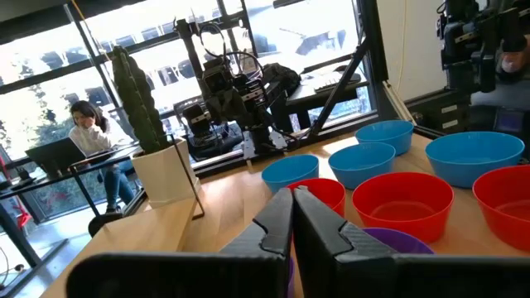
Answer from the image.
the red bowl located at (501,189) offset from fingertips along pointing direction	205 millimeters
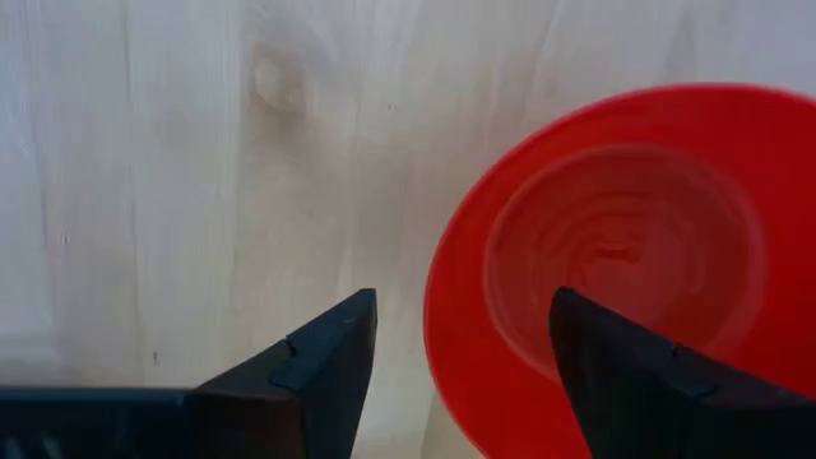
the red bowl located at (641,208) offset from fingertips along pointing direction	38 millimeters
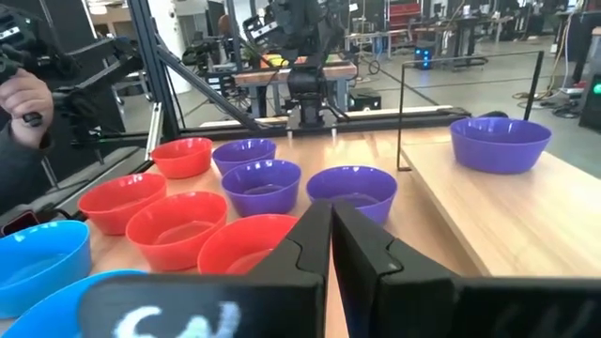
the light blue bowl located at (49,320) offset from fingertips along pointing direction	132 millimeters
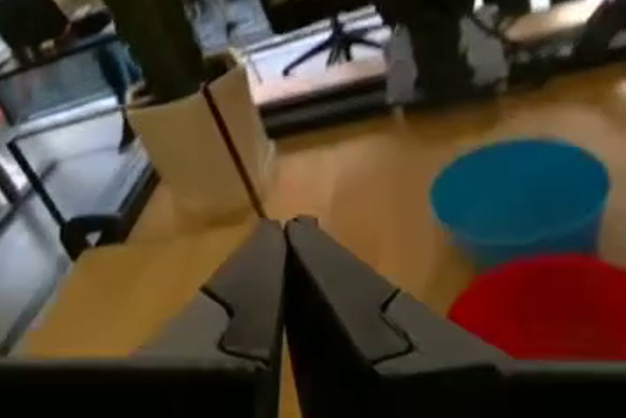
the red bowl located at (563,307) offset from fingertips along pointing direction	187 millimeters
